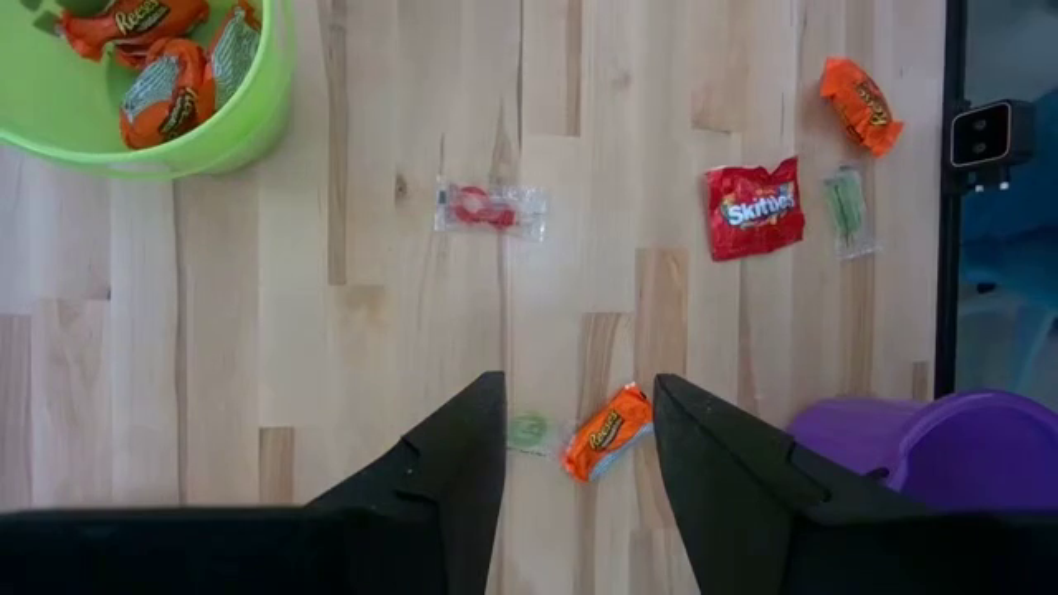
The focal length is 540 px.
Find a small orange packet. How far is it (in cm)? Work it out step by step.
Pixel: (850, 90)
Opposite edges: (827, 60), (890, 148)
Apparent size = sqrt((890 - 827)^2 + (148 - 60)^2) = 108 px
Real size ≈ 8.7 cm
Depth = focal length * real size / apparent size = 540 * 8.7 / 108 = 43.5 cm
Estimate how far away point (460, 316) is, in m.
0.379
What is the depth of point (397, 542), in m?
0.044
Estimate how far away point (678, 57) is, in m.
0.403
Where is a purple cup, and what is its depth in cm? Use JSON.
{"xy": [964, 447], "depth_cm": 36.4}
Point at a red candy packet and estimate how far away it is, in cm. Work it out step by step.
Pixel: (751, 197)
Opposite edges: (708, 216), (798, 203)
Apparent size = sqrt((798 - 708)^2 + (216 - 203)^2) = 91 px
Real size ≈ 7.3 cm
Depth = focal length * real size / apparent size = 540 * 7.3 / 91 = 43.3 cm
